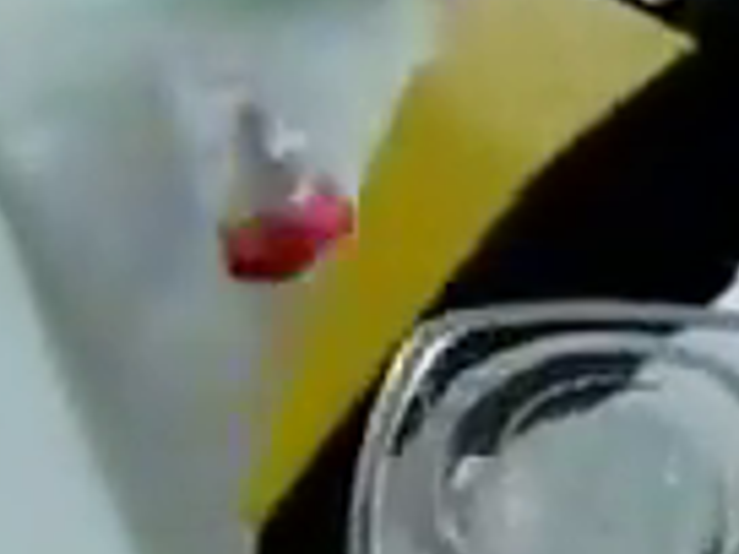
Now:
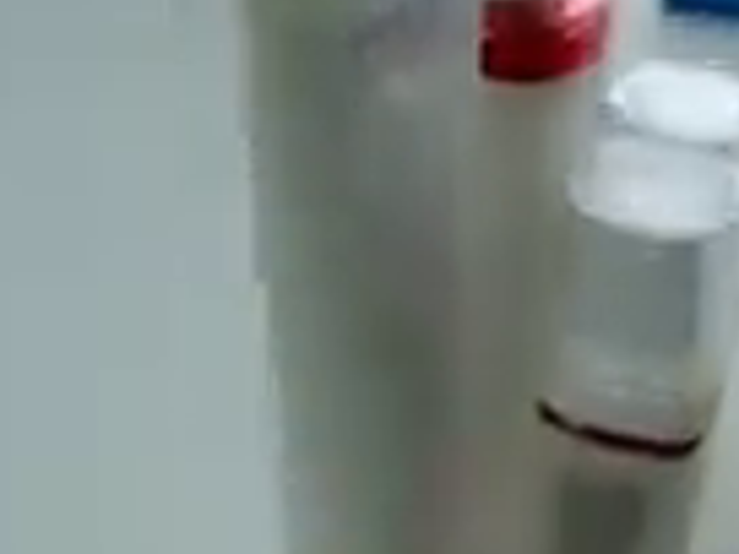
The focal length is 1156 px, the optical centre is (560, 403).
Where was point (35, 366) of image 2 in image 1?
out of view
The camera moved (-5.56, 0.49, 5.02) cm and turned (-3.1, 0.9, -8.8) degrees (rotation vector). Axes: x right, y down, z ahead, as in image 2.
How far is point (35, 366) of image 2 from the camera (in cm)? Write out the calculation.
In image 1: out of view, so can't triangulate
Depth by eye: about 31.2 cm
